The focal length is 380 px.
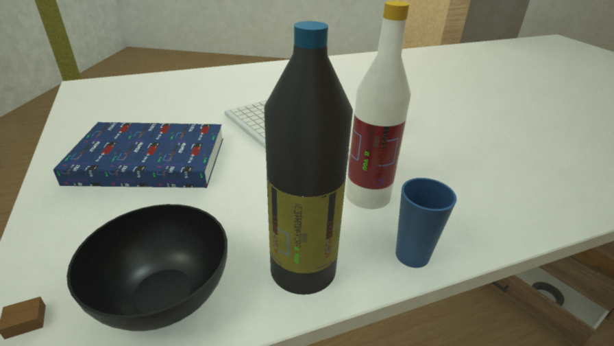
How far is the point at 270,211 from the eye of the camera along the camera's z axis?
42.8cm

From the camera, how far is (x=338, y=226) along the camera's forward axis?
440 millimetres

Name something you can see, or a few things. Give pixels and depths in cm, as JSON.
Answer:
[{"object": "cup", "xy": [421, 220], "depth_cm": 45.7}, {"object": "block", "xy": [22, 317], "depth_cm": 41.8}, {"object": "bottle", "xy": [306, 164], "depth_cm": 36.2}]

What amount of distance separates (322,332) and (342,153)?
21.8 cm

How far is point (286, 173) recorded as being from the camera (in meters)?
0.37

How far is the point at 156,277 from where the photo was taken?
0.48 meters

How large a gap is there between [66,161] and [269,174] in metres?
0.44

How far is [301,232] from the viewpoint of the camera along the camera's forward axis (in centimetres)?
41.3

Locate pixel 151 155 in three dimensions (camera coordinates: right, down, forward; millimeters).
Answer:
(-272, -31, 663)

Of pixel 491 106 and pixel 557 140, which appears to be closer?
pixel 557 140

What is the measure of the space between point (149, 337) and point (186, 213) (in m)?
0.15

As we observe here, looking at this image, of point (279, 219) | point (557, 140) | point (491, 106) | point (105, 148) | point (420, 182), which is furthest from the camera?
point (491, 106)

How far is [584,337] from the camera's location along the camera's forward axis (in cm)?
125.2

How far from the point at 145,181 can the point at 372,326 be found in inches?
40.13

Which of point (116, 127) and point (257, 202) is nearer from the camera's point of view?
point (257, 202)

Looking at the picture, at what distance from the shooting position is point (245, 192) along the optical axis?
2.096ft

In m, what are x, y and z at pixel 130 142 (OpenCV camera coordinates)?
(-0.324, -0.056, 0.697)

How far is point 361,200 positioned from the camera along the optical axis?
60.7 cm
